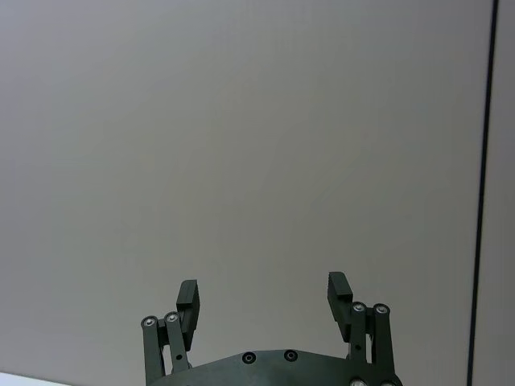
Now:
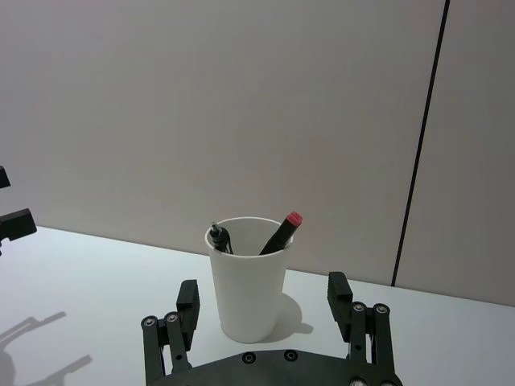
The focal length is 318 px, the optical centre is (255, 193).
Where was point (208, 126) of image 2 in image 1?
[207, 256]
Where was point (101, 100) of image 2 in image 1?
[78, 223]
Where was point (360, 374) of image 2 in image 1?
on the gripper
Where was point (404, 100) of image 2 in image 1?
[462, 226]
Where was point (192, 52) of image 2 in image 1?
[186, 171]
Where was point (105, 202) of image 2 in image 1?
[78, 343]
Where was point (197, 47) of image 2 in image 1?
[192, 165]
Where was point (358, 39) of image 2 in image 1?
[394, 155]
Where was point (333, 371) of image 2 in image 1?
on the gripper
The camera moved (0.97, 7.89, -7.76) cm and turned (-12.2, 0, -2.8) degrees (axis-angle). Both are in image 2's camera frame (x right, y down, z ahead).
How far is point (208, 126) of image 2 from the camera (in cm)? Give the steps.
In image 1: (207, 256)
Lens distortion: small
With the camera's turn undone = (207, 256) rotated by (12.2, 0, 2.8) degrees = (207, 185)
Disparity in y = 185 - 126 = 59 px
Pixels from centre = 185 - 193 = -8 px
Depth = (focal length * move down - pixels from centre * move ahead) / disparity = (318 * 7.89 - (-8) * (-7.76)) / 59 = (2509.02 - 62.08) / 59 = 2446.94 / 59 = 41.5 cm
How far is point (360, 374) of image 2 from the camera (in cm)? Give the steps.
In image 1: it moves with the camera, so can't triangulate
Depth: about 9.9 cm
